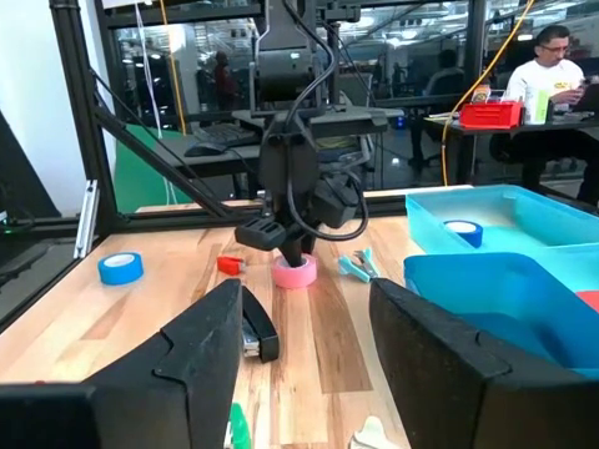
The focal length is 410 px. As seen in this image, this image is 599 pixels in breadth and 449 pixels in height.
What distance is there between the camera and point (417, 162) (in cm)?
366.0

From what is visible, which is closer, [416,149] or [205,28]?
[205,28]

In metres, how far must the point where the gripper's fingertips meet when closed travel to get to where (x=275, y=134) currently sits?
0.30

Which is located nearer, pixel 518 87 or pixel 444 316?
pixel 444 316

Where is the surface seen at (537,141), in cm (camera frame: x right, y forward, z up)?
(161.6, 284.8, 56.6)

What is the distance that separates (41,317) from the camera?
47.6cm

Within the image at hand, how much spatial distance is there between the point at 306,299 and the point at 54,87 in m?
3.00

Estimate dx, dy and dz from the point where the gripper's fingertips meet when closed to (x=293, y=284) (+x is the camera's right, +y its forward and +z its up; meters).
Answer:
(-0.012, 0.412, -0.059)

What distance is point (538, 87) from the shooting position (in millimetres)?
2260

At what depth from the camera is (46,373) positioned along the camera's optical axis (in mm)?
377

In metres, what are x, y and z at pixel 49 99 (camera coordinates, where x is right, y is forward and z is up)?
(-1.749, 2.700, 0.876)

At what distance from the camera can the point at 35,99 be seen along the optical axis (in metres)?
2.63

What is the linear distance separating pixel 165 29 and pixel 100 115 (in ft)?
10.31

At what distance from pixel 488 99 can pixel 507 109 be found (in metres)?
0.19

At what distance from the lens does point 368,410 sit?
0.32 meters

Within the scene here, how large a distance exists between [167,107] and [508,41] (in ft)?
9.24

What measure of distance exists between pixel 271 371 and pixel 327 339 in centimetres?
7.2

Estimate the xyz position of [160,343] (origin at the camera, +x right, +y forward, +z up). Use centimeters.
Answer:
(-2.4, 6.8, -2.1)

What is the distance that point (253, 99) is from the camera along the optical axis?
1.493 ft

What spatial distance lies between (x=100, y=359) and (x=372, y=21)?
12.041ft

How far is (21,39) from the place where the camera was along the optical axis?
250.9 centimetres

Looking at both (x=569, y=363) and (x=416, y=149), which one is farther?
(x=416, y=149)

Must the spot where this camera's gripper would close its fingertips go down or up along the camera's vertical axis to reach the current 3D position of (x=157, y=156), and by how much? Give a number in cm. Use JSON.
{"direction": "up", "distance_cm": 14.3}

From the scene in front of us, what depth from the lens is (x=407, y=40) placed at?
3500 mm

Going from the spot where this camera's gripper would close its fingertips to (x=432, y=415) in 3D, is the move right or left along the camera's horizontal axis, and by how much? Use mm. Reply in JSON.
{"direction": "right", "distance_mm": 21}

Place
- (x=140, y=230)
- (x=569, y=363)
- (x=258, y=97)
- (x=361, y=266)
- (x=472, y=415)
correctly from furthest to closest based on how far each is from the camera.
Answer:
(x=140, y=230)
(x=361, y=266)
(x=258, y=97)
(x=569, y=363)
(x=472, y=415)

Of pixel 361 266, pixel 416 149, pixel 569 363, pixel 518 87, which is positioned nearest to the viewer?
pixel 569 363
